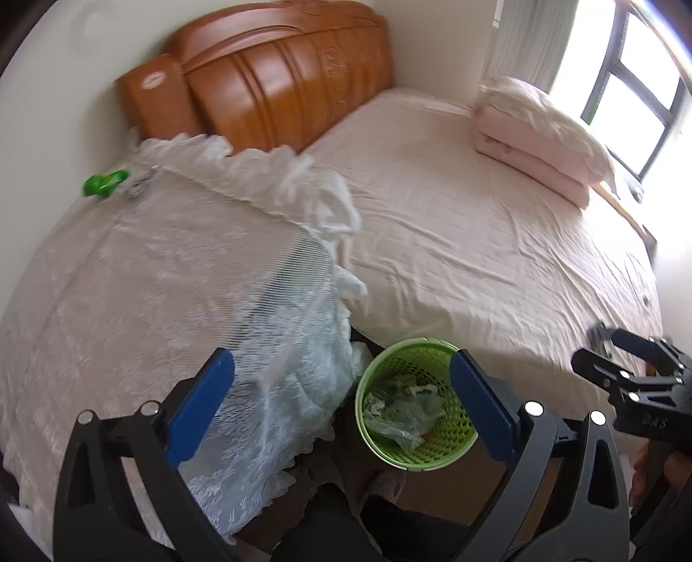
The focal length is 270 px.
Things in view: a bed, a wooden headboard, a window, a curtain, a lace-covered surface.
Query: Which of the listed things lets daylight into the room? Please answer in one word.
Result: Window
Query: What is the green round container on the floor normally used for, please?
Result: Holding rubbish.
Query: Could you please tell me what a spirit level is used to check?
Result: Whether a surface is level or plumb.
Query: What's the camera's distance to the carved orange-brown wooden headboard @ (276, 78)? In cm, please.
Result: 60.6 cm
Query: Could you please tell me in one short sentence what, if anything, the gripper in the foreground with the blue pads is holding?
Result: It is not holding anything.
Query: Can you tell how far the spot at pixel (443, 199) is from the camera? In cm, please.
Result: 77.8 cm
Query: Could you estimate how far the pale pink sheet @ (453, 243) is from the camera? In cm, please.
Result: 68.7 cm
Query: Estimate depth: the spot at pixel (249, 249). In cm, please.
Result: 26.7 cm
